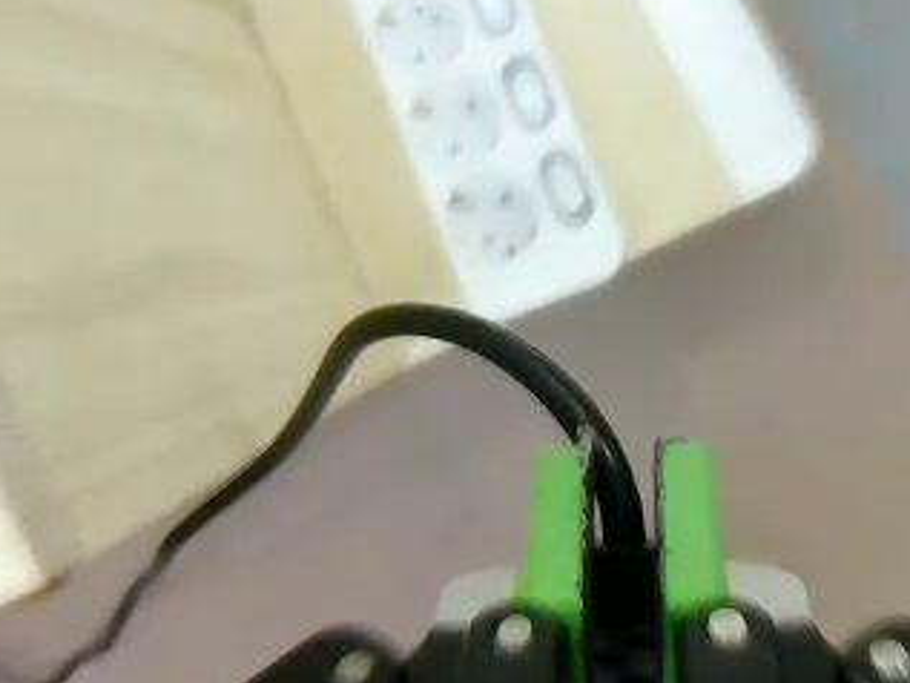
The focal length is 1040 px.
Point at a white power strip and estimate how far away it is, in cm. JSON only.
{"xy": [512, 185], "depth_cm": 41.6}
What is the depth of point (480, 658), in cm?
10.1
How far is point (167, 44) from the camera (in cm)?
35.4
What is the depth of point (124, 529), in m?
0.20
